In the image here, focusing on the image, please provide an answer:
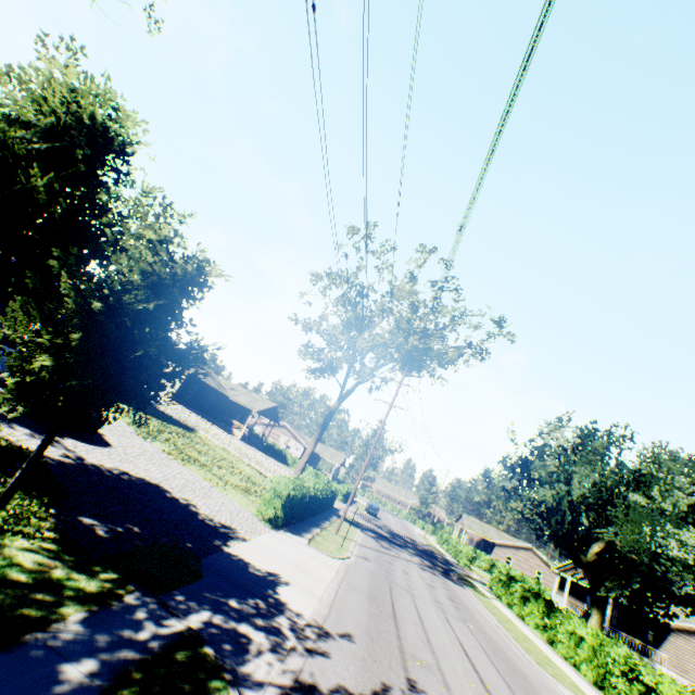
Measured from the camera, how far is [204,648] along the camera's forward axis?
5781 mm

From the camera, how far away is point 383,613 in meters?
12.1

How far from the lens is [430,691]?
8.32 m

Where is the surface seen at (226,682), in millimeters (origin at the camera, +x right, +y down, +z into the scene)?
(-1844, 5103, 5293)

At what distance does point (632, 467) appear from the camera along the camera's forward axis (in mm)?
22531

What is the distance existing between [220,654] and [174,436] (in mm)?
19659

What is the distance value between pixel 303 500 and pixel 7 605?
14616 mm

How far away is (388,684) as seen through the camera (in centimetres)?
766

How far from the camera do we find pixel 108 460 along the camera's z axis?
471 inches

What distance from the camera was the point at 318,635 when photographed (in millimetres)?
8258

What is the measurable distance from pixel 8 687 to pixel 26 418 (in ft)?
33.7

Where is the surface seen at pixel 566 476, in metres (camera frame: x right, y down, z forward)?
(12.95, 7.61, 20.56)

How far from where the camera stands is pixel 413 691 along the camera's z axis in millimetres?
7918

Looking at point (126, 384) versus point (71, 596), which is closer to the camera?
point (71, 596)

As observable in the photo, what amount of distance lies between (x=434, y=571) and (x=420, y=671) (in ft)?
68.2

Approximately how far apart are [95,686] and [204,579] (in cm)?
426

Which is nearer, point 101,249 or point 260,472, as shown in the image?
point 101,249

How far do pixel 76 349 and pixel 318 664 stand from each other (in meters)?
7.70

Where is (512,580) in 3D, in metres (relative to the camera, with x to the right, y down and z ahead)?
(12.92, 18.30, 27.30)

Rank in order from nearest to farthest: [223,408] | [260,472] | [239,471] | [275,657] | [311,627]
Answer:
[275,657] < [311,627] < [239,471] < [260,472] < [223,408]

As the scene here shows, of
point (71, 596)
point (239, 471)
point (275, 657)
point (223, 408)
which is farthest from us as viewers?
point (223, 408)

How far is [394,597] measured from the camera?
1458cm

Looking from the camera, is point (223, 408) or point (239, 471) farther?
point (223, 408)
